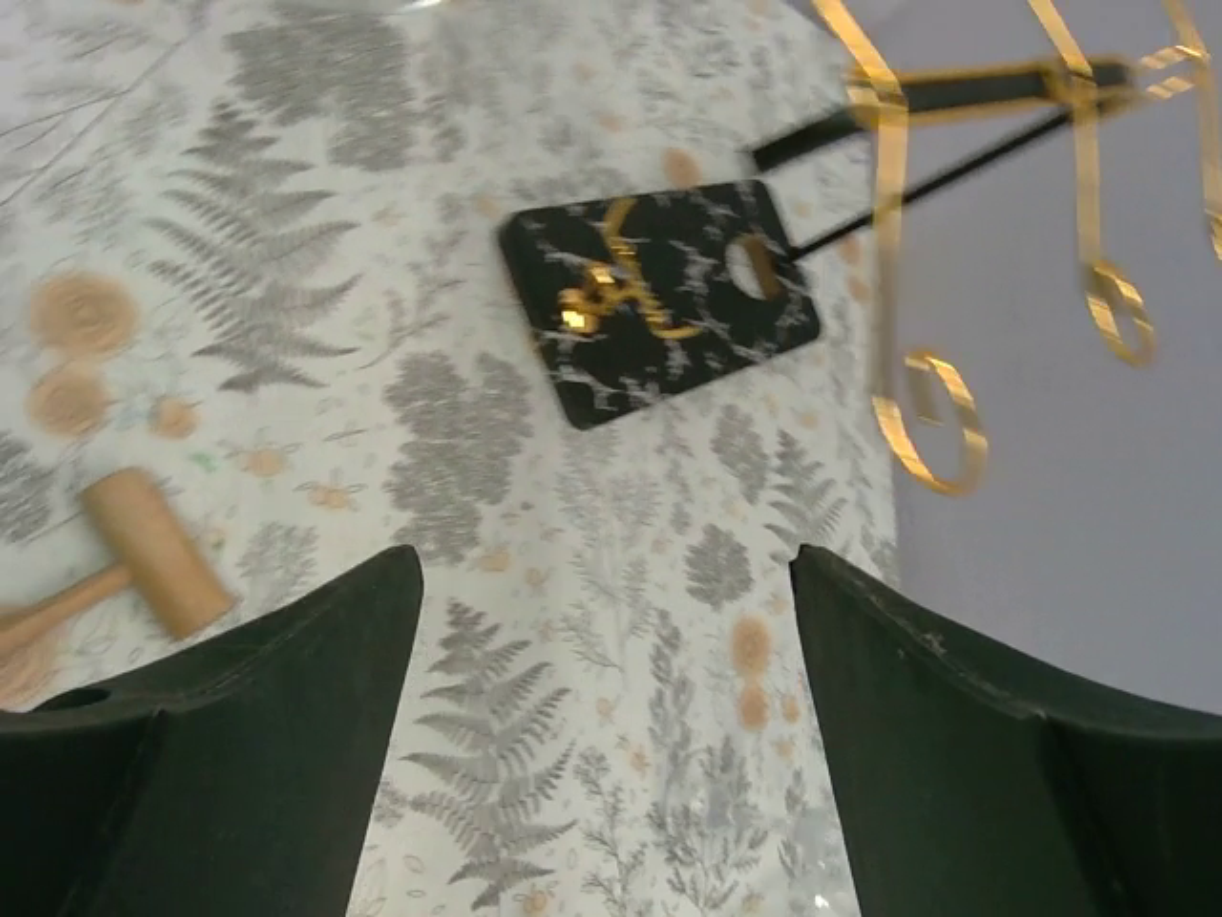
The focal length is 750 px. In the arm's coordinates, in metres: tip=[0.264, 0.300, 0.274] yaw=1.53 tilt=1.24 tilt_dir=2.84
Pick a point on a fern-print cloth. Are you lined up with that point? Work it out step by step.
Fern-print cloth: at (264, 190)
Spot straight below the gripper: (282, 630)
Offset right in the picture ≈ -0.037 m
Offset up in the picture ≈ 0.221 m
Picture right, in the arm's axes = (cos(yaw), sin(yaw)) = (cos(1.53), sin(1.53)) = (0.041, 0.999)
Picture up, in the arm's axes = (-sin(yaw), cos(yaw)) = (-0.999, 0.041)
Move = offset right * picture right + offset up * picture up = -0.037 * (0.041, 0.999) + 0.221 * (-0.999, 0.041) = (-0.222, -0.028) m
New position = tip + move = (0.264, 0.300) + (-0.222, -0.028) = (0.042, 0.272) m
Length of the move = sqrt((-0.222)^2 + (-0.028)^2) = 0.224 m
Lined up (within 0.02 m)? 0.224 >= 0.02, so no
